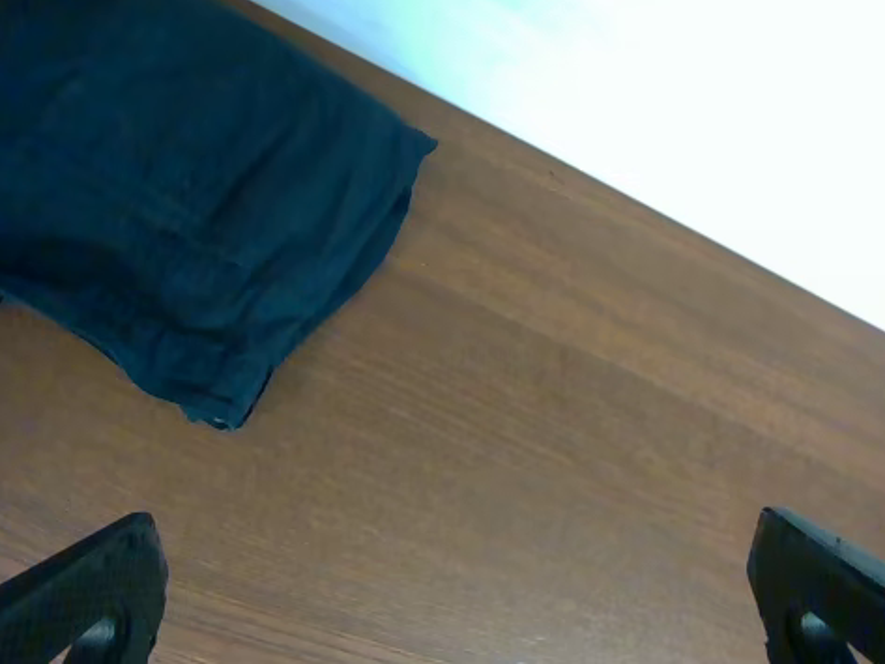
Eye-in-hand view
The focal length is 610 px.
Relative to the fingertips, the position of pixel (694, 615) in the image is lower.
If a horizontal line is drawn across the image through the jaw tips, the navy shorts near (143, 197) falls above it.
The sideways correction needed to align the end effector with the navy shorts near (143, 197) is 7.6 in left.
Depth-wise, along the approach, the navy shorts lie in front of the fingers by 11.5 in.
